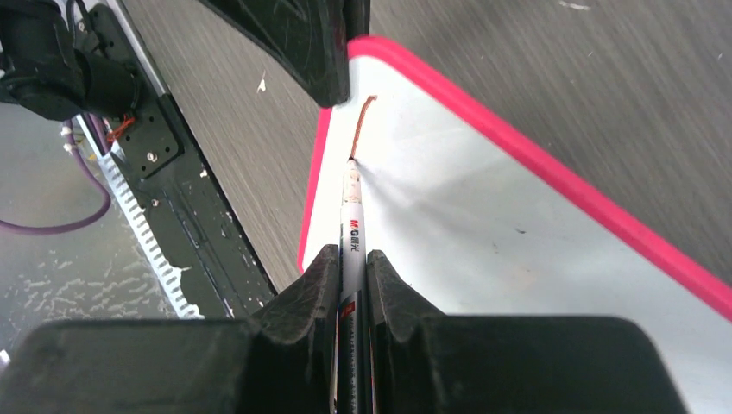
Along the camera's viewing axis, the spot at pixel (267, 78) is 0.386 m out.
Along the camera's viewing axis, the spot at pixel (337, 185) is 0.201 m out.
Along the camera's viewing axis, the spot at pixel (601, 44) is 0.304 m out.
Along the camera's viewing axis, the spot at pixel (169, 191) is 0.428 m out.
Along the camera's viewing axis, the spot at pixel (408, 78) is 0.124 m out.
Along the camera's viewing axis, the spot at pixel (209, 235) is 0.419 m out.
